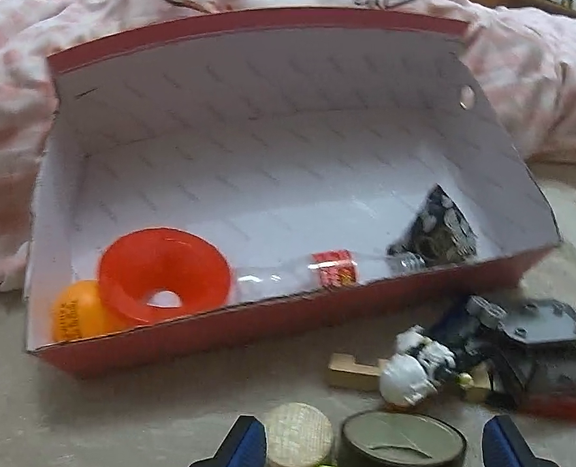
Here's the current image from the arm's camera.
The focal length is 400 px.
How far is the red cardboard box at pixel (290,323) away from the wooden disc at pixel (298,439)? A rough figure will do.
That's roughly 0.06 meters.

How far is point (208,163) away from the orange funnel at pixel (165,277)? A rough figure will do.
That's roughly 0.09 meters.

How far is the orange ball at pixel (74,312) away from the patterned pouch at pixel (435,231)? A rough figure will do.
That's roughly 0.19 meters.

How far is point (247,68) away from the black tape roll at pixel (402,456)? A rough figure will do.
That's roughly 0.24 meters.

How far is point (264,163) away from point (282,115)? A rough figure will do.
That's roughly 0.05 meters.

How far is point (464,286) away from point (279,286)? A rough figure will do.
That's roughly 0.10 meters.

